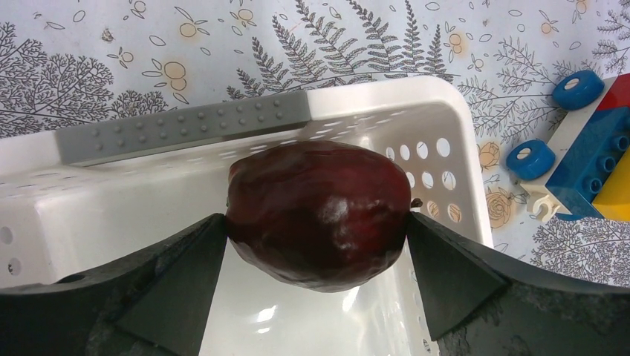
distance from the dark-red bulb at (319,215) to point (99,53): 5.9 in
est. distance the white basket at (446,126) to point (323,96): 2.2 in
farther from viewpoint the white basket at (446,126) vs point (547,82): point (547,82)
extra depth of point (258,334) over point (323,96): 3.0 in
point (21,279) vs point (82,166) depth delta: 1.8 in
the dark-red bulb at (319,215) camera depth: 4.8 in
